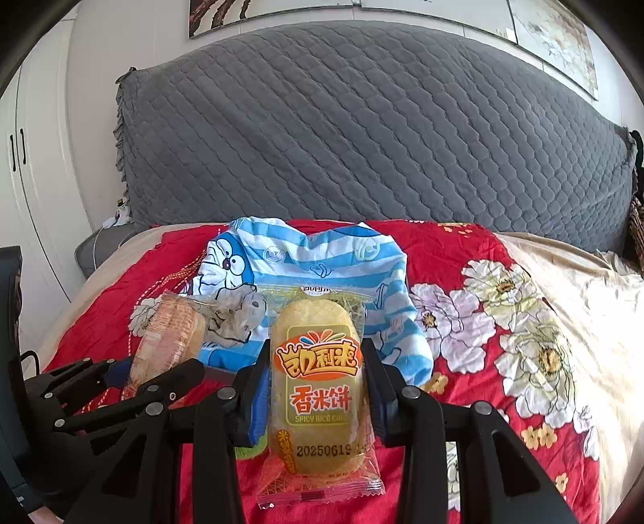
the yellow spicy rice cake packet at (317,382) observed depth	9.0 centimeters
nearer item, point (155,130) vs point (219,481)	point (219,481)
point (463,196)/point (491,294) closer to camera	point (491,294)
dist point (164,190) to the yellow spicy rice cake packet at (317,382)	78.2 centimeters
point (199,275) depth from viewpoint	34.2 centimeters
